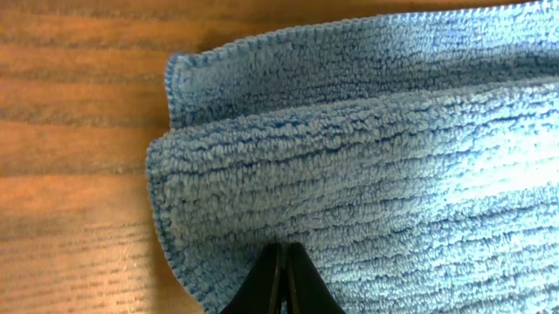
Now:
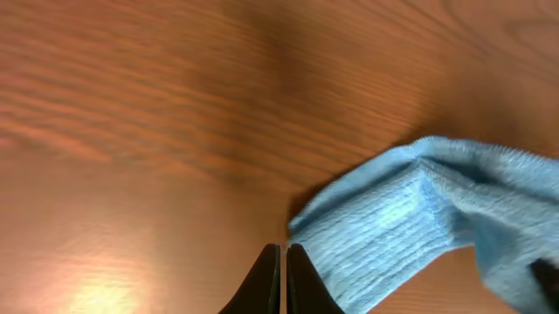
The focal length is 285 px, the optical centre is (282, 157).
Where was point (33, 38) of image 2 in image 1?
out of view
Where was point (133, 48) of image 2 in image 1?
out of view
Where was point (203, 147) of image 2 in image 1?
out of view
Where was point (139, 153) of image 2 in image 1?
out of view
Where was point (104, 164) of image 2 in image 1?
out of view
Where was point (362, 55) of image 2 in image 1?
out of view
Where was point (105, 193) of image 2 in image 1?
out of view
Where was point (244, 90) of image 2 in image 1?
out of view
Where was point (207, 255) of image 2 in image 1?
out of view
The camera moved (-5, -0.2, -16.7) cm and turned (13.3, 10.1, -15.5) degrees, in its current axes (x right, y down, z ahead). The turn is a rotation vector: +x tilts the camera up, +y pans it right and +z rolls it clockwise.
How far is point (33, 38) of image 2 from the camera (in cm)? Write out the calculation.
In image 1: out of view, so can't triangulate
Depth by eye ≈ 20.0 cm
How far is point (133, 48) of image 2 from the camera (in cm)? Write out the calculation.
In image 1: out of view, so can't triangulate
Depth by eye ≈ 22.0 cm
